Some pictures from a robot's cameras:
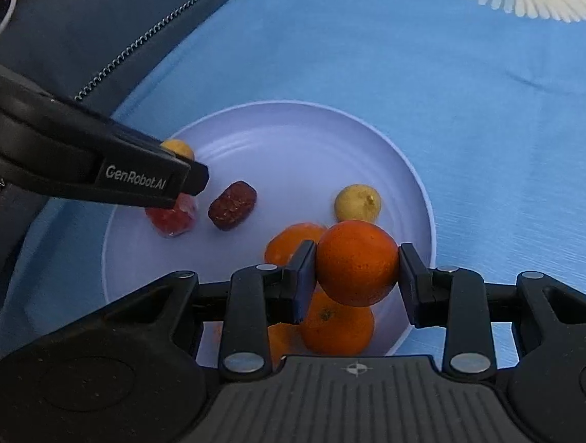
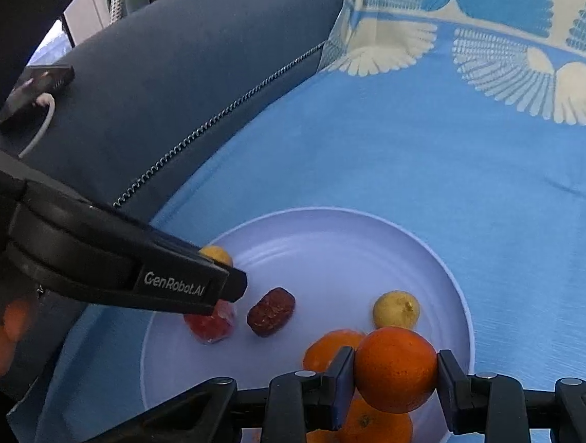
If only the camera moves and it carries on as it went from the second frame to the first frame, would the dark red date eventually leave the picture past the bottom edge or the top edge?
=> The top edge
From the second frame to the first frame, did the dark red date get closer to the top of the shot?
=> Yes
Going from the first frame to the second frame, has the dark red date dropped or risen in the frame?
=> Dropped
